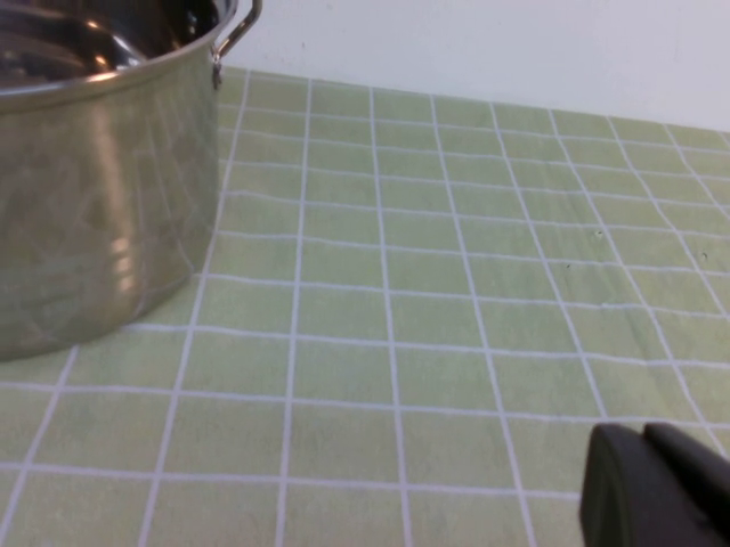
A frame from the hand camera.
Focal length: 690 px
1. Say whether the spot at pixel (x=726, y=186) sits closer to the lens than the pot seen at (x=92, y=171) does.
no
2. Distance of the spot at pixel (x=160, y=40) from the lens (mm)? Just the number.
386
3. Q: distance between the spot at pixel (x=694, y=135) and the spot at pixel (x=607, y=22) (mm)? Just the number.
130
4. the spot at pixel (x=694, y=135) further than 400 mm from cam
yes
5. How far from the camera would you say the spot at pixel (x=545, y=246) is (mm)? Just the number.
437
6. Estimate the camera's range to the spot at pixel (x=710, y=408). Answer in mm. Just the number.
355
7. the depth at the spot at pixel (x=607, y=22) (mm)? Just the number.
534
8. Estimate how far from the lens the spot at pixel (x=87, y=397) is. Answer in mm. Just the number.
301
